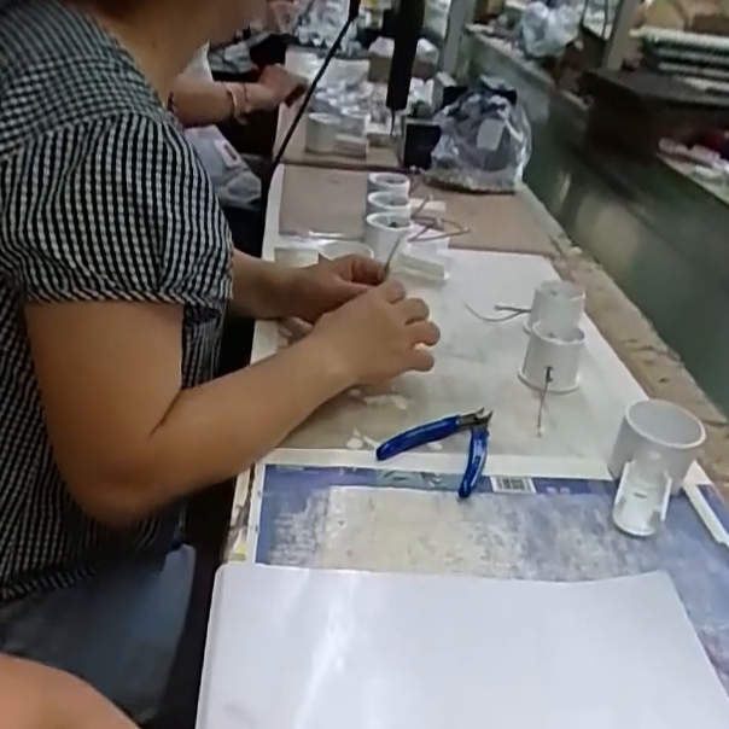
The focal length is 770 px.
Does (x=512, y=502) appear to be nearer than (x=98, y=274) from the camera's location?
No

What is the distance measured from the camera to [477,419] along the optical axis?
650 millimetres

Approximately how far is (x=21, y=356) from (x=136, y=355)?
0.108 meters

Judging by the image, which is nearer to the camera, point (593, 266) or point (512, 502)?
point (512, 502)

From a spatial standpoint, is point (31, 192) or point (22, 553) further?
point (22, 553)

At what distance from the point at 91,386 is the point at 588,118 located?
1.960m

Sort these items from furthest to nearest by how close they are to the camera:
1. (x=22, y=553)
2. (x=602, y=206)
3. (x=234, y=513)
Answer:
1. (x=602, y=206)
2. (x=22, y=553)
3. (x=234, y=513)

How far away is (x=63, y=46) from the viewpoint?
1.554 feet

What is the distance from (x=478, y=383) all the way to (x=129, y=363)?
1.137 feet

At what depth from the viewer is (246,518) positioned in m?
0.517

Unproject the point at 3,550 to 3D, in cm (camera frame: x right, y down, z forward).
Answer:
(-28.5, 14.7, 60.5)

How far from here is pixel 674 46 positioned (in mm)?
1995

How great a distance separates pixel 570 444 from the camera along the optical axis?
0.643 metres

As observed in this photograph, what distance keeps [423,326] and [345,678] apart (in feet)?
1.090

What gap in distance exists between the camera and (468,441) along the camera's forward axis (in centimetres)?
63.6

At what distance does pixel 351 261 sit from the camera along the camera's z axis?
2.520 ft

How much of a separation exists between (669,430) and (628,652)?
0.652 ft

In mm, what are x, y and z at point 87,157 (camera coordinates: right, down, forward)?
(-170, -127, 471)

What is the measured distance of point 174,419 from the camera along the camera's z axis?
51.1 centimetres

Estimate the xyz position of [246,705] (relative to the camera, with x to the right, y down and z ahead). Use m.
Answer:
(-0.061, 0.177, 0.398)

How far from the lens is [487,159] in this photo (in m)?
1.264

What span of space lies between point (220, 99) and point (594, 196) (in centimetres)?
129.4

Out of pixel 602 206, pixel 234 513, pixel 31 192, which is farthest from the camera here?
pixel 602 206
